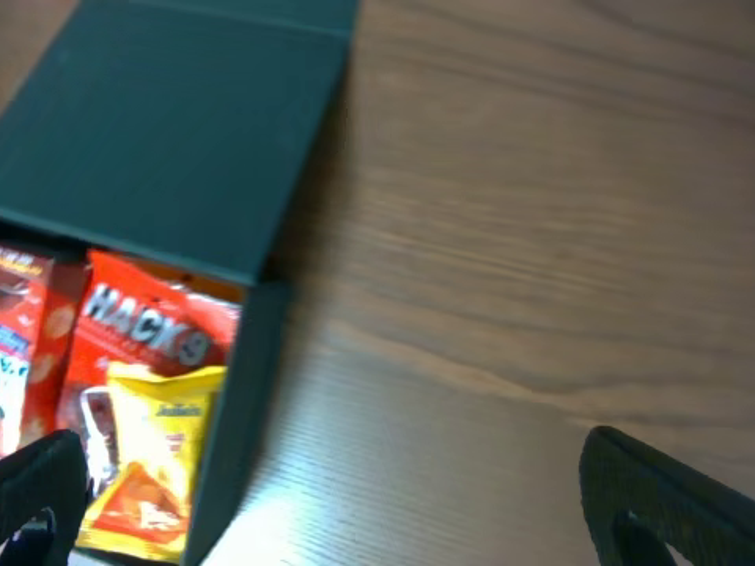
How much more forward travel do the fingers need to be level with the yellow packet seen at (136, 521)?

About 5.1 in, forward only.

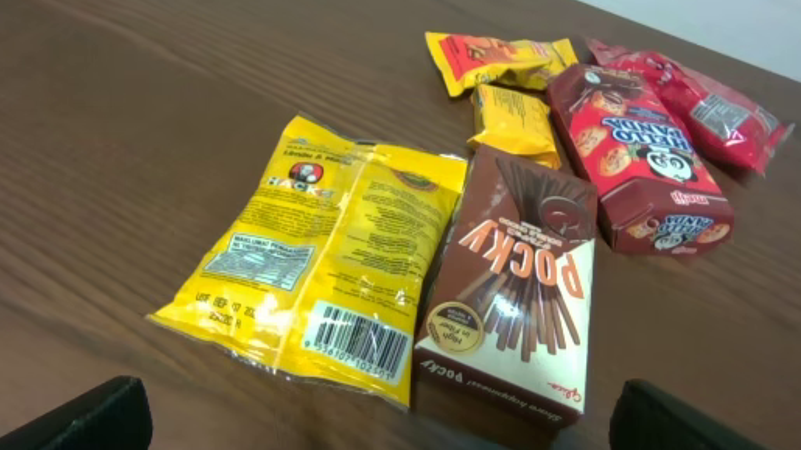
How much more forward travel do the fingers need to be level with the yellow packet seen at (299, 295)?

About 4.3 in, forward only.

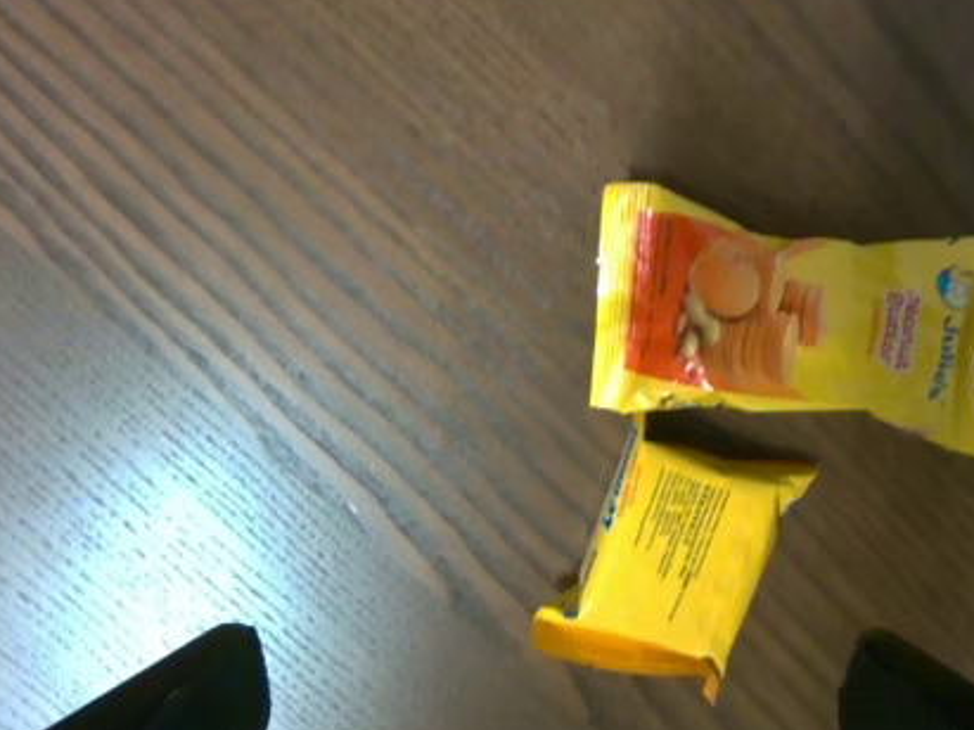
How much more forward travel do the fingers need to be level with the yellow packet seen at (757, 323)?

About 5.1 in, forward only.

